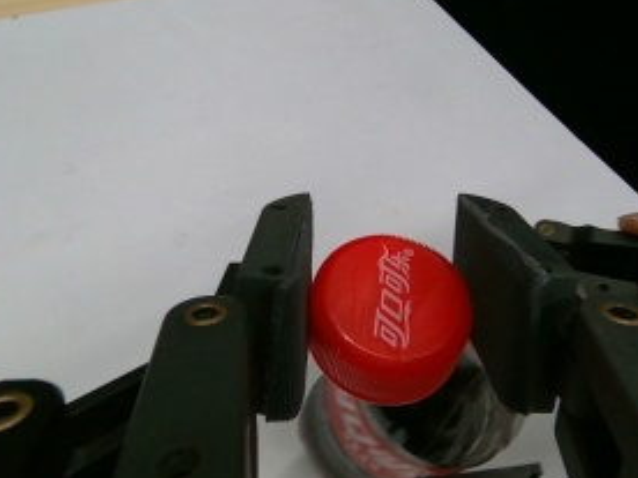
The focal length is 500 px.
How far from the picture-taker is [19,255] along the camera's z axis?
0.933 ft

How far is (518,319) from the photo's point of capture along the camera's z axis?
8.3 centimetres

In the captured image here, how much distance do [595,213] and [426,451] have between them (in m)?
0.355

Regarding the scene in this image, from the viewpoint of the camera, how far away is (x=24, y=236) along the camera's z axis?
0.952 feet

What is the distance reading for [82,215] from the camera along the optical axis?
1.002ft

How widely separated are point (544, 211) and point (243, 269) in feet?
1.265

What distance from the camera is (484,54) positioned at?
19.95 inches

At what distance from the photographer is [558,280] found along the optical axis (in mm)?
78

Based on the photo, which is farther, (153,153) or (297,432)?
(153,153)

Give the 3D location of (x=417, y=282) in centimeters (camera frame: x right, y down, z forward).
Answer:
(2.0, 0.9, 9.9)

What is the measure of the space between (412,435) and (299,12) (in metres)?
0.407

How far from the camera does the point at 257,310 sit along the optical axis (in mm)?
82

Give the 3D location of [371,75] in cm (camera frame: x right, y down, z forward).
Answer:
(4.7, -14.6, 44.1)

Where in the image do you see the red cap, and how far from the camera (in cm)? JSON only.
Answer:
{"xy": [389, 319], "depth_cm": 9.3}

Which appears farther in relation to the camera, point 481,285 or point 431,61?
point 431,61

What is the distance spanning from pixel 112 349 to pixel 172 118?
0.167 m

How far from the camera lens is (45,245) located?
0.290 metres
